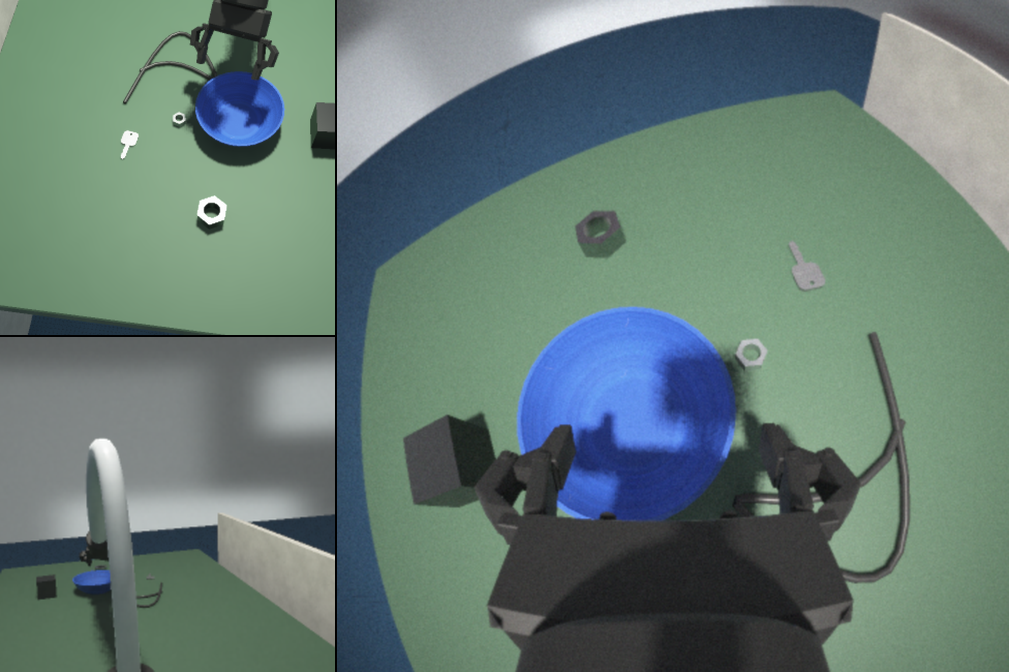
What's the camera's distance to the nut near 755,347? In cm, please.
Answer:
23.9 centimeters
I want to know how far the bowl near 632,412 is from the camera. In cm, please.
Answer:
23.2 centimeters
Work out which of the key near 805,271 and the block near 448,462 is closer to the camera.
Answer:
the block
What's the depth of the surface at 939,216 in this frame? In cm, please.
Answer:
27.6 centimeters
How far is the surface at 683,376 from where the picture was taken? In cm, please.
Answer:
23.1 centimeters
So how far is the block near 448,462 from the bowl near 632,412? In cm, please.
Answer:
13.2 centimeters
